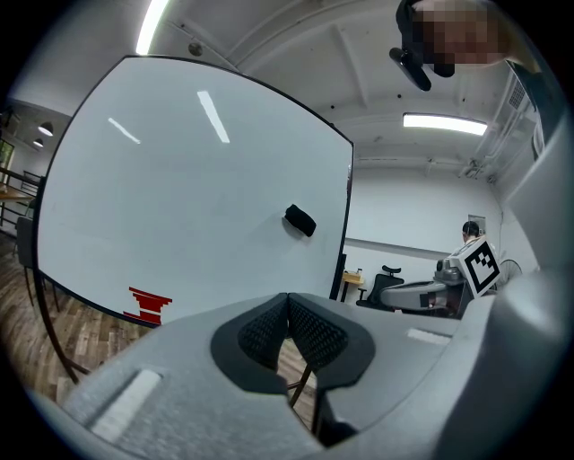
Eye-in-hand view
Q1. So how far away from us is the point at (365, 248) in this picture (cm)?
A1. Depth: 254.2 centimetres.

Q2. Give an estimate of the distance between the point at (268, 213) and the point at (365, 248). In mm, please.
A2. Roughly 2749 millimetres.

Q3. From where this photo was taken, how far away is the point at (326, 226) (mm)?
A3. The point at (326, 226) sits about 523 millimetres away.

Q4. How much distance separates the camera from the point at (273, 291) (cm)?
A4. About 42.1 centimetres from the camera.

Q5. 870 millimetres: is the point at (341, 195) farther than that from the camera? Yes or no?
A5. no

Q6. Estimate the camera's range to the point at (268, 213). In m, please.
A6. Somewhere near 0.412 metres.

